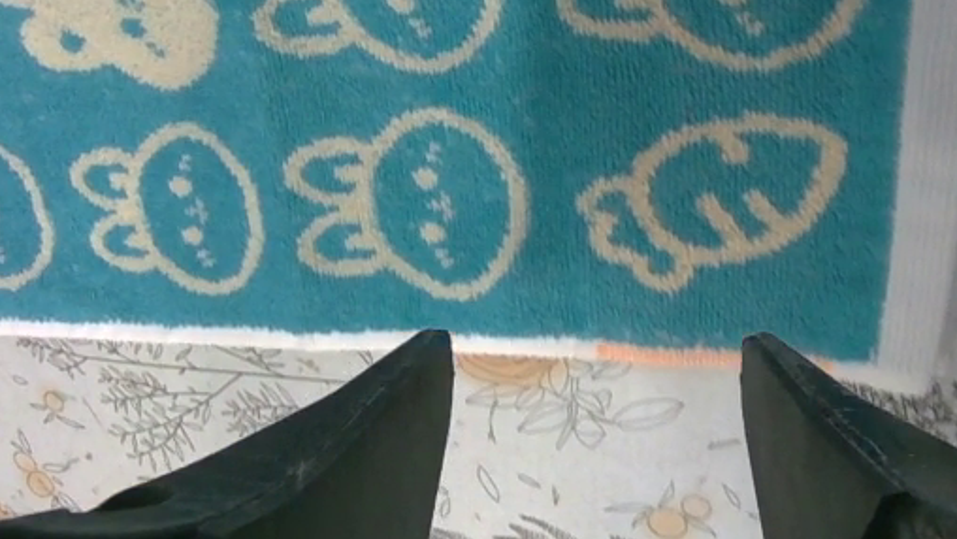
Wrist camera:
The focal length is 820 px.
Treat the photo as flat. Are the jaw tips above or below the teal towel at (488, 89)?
below

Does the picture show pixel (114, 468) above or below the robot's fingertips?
below

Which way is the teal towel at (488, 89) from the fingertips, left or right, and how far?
left: 26 mm

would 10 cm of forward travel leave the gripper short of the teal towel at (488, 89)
no

